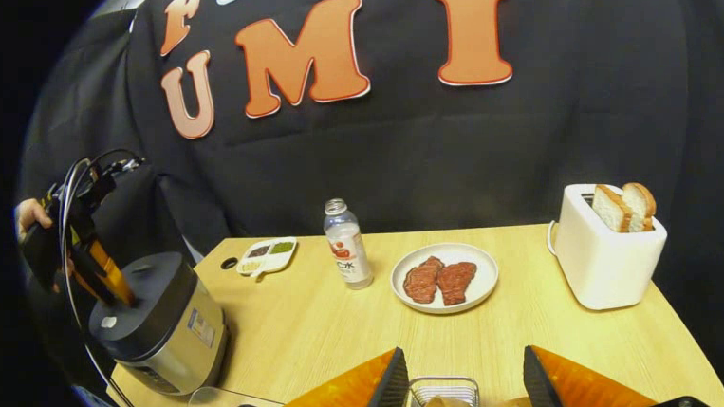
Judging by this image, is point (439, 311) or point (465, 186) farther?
point (465, 186)

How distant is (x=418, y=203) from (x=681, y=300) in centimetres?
81.1

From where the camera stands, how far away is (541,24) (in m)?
0.475

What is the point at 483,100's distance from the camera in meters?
0.598

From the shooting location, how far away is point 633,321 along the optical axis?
0.969 ft

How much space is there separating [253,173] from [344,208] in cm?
43.8

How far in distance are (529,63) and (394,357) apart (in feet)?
2.213

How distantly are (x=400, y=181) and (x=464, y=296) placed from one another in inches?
14.48

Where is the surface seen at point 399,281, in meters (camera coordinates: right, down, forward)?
(0.066, 0.168, 0.566)

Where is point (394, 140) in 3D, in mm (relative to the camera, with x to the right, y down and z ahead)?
(70, -166, 703)

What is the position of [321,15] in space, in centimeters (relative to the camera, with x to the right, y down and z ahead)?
(-14.3, -50.3, 60.5)

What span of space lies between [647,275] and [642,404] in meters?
0.405

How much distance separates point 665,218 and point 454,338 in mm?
738

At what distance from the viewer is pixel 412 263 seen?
611 millimetres

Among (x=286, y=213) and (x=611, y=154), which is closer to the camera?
(x=611, y=154)

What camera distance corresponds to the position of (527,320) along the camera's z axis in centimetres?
39.3

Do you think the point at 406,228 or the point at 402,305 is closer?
the point at 402,305

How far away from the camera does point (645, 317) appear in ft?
0.945

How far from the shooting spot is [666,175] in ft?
1.616

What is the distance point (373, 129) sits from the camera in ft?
2.314

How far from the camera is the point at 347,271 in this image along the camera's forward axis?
572 mm
